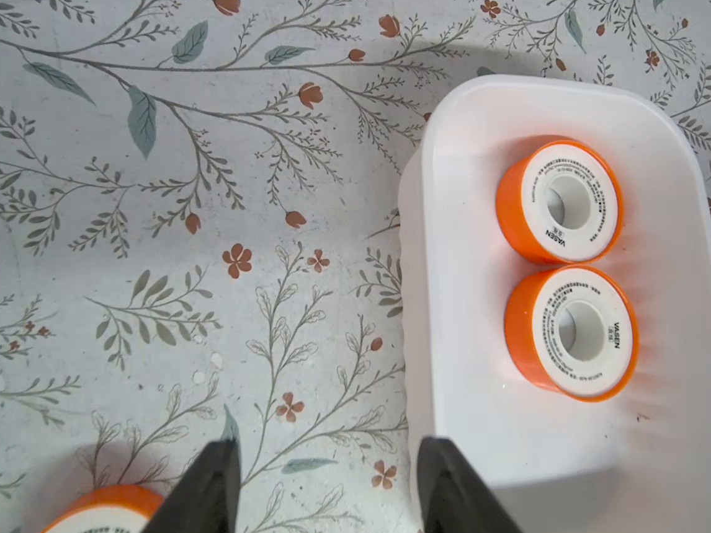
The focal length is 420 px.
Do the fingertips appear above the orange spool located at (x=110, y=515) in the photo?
yes
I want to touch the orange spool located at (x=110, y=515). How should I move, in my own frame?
3.9 inches to the left, 3.8 inches down, 1.8 inches forward
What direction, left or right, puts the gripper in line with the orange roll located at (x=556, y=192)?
right
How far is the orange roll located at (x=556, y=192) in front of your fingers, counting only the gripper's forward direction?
6.9 inches
